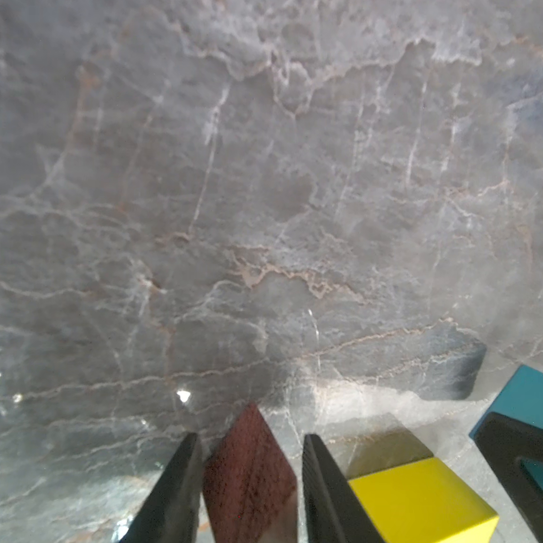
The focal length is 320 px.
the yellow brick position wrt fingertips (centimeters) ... 7 to the right, 4 down, 0 forward
